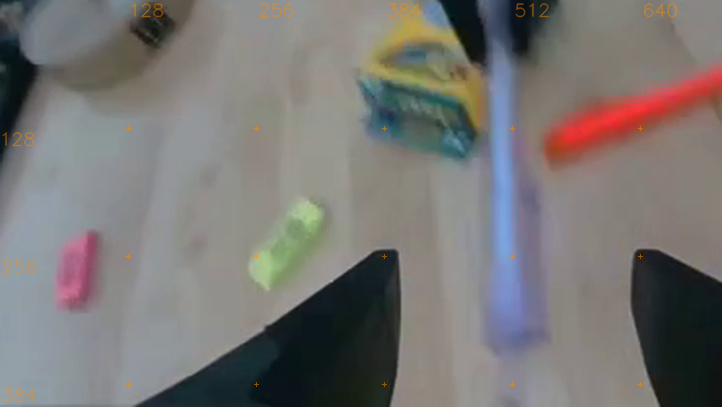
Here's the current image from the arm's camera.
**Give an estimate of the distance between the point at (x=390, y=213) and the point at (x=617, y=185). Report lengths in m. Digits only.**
0.115

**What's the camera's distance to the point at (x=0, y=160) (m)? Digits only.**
0.530

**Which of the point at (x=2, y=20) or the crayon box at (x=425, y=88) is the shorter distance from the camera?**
crayon box at (x=425, y=88)

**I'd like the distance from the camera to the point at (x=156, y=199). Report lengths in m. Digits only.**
0.420

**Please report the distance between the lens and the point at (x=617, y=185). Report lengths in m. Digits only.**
0.271

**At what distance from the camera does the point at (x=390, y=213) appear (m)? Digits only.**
0.326

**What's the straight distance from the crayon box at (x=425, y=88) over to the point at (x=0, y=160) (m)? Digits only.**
0.373

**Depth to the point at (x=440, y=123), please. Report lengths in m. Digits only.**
0.329

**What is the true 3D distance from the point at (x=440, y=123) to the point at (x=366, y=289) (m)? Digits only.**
0.248

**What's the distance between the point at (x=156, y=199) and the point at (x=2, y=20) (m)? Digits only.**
2.930

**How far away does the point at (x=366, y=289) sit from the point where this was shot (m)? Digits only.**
0.091

